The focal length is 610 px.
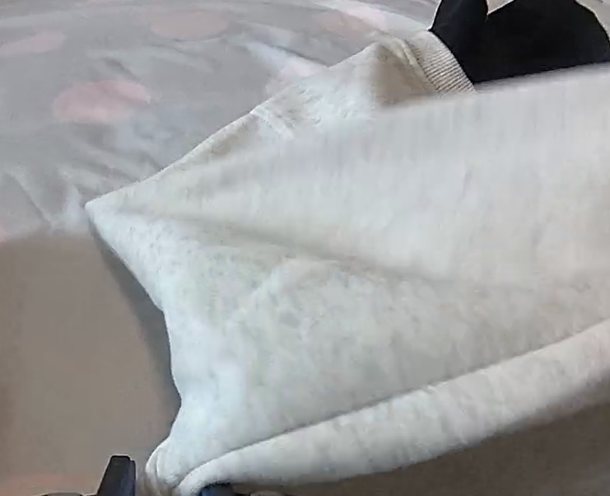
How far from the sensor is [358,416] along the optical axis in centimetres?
13.8

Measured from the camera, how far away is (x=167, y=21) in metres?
0.545

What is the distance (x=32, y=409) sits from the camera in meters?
0.192

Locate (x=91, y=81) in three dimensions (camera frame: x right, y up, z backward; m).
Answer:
(-0.153, 0.128, -0.429)

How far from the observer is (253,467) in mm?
128

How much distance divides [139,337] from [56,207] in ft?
0.359

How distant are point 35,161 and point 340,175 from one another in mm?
196

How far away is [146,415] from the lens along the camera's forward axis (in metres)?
0.193

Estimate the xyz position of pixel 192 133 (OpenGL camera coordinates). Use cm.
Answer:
(-6.5, 6.8, -35.5)

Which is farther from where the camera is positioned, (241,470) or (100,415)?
(100,415)

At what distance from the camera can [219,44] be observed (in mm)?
487

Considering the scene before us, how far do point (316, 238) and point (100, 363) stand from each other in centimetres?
9.0

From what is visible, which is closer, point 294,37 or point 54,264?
point 54,264

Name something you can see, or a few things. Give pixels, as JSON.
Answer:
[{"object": "heathered grey fleece sweatshirt", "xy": [412, 237]}]

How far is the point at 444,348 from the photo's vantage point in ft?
0.486

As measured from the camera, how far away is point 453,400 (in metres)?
0.139

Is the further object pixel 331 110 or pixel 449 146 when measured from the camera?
pixel 331 110
